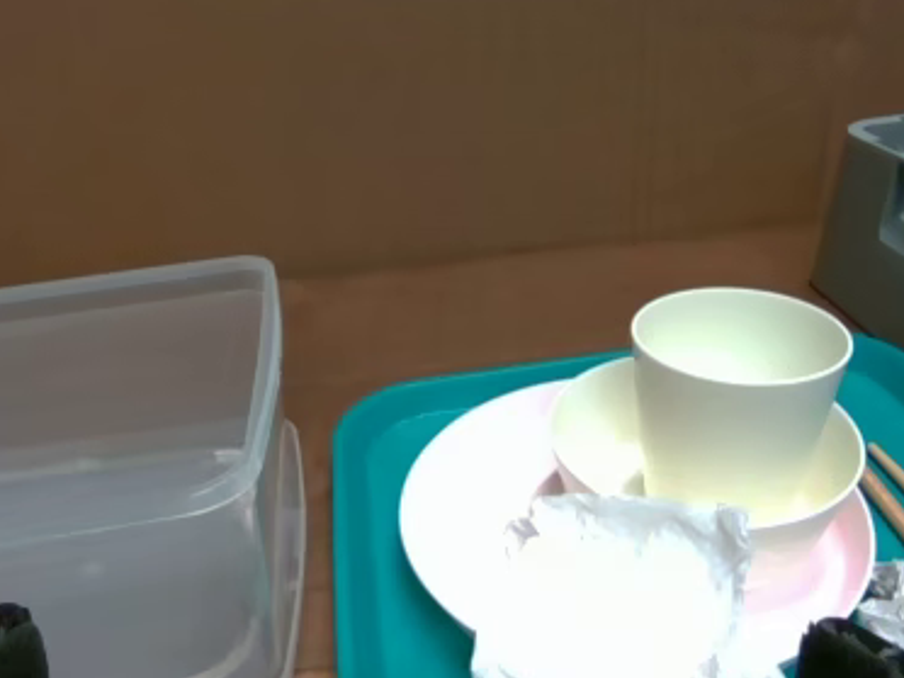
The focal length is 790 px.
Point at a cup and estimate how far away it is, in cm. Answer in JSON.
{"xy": [742, 351], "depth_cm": 31.4}
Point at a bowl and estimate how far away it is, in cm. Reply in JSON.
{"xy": [596, 438], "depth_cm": 36.1}
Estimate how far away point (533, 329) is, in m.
0.506
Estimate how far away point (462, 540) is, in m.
0.327
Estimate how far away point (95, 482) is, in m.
0.400
